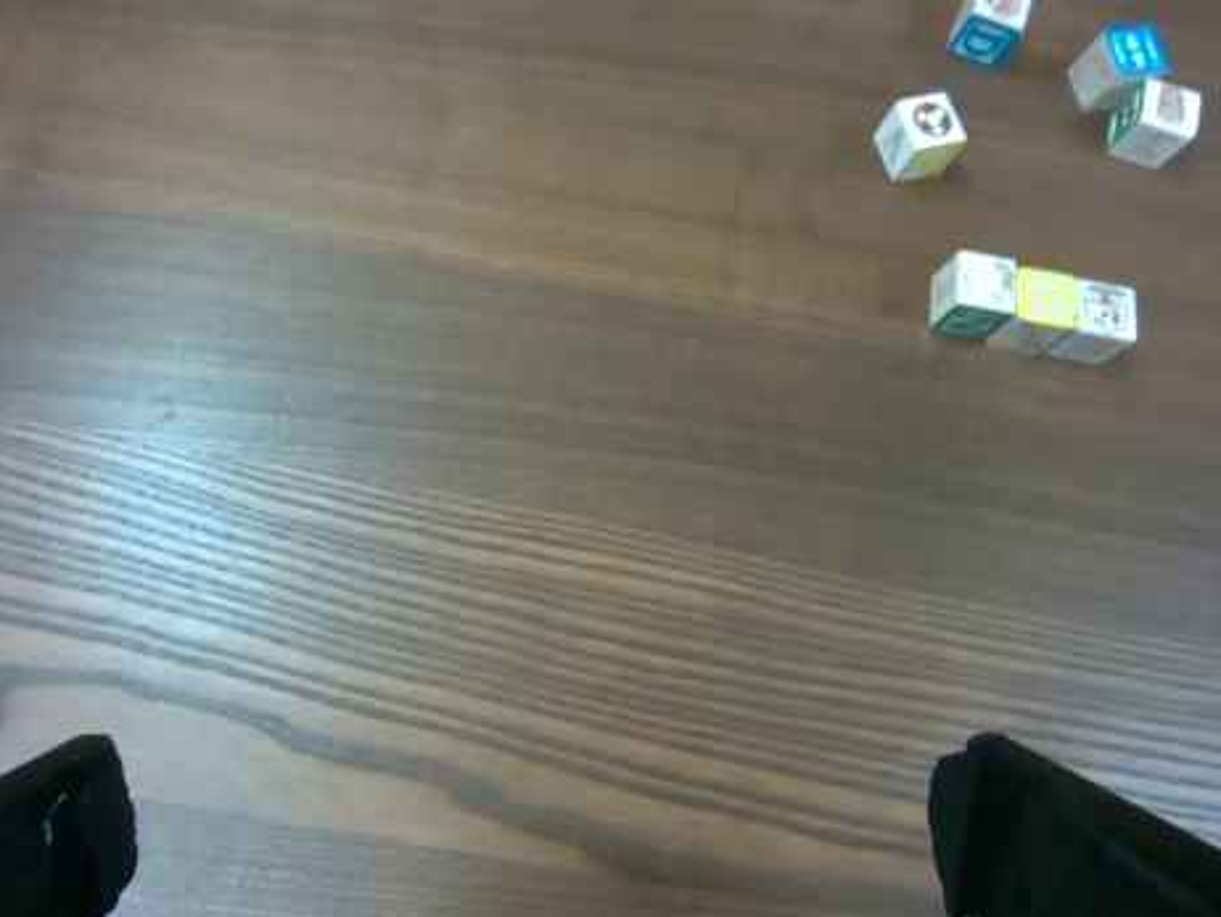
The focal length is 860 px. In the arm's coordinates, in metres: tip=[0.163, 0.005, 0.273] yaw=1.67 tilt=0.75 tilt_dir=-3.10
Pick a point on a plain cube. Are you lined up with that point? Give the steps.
Plain cube: at (976, 276)
Where the gripper would land if lowered vertically: (506, 746)
Gap right in the picture ~ 0.223 m
Gap up in the picture ~ 0.221 m
Picture right, in the arm's axes = (cos(yaw), sin(yaw)) = (cos(1.67), sin(1.67)) = (-0.099, 0.995)
Picture up, in the arm's axes = (-sin(yaw), cos(yaw)) = (-0.995, -0.099)
Move = gap right * picture right + gap up * picture up = 0.223 * (-0.099, 0.995) + 0.221 * (-0.995, -0.099) = (-0.242, 0.200) m
Goal = tip + move = (0.163, 0.005) + (-0.242, 0.200) = (-0.079, 0.205) m
Distance to move = sqrt((-0.242)**2 + 0.200**2) = 0.314 m
Lined up (within 0.02 m)? 0.314 >= 0.02, so no
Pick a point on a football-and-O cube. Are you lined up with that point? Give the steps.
Football-and-O cube: at (1047, 299)
Where the gripper would land if lowered vertically: (506, 746)
Gap right in the picture ~ 0.258 m
Gap up in the picture ~ 0.209 m
Picture right, in the arm's axes = (cos(yaw), sin(yaw)) = (cos(1.67), sin(1.67)) = (-0.099, 0.995)
Picture up, in the arm's axes = (-sin(yaw), cos(yaw)) = (-0.995, -0.099)
Move = gap right * picture right + gap up * picture up = 0.258 * (-0.099, 0.995) + 0.209 * (-0.995, -0.099) = (-0.233, 0.236) m
Goal = tip + move = (0.163, 0.005) + (-0.233, 0.236) = (-0.070, 0.241) m
Distance to move = sqrt((-0.233)**2 + 0.236**2) = 0.332 m
Lined up (within 0.02 m)? 0.332 >= 0.02, so no
